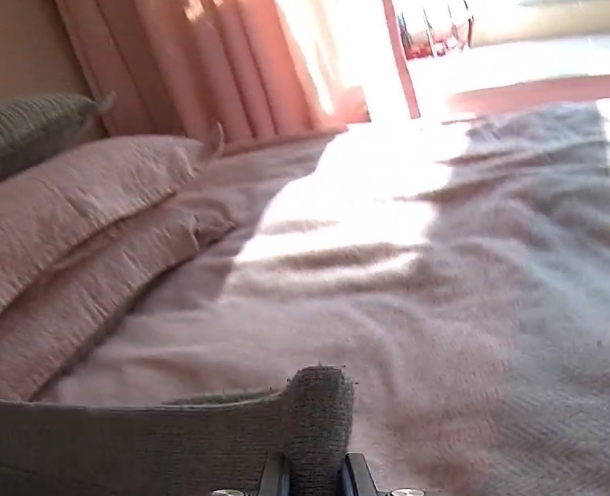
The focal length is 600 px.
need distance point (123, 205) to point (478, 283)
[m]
That's roughly 0.444 metres.
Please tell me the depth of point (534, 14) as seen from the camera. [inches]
Its depth is about 78.8 inches.
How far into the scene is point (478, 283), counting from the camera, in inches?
That's 18.2 inches.
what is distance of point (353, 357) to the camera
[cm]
Its depth is about 43.0 centimetres.
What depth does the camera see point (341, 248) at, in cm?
The camera is 60.3 centimetres from point (341, 248).
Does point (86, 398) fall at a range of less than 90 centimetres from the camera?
Yes.
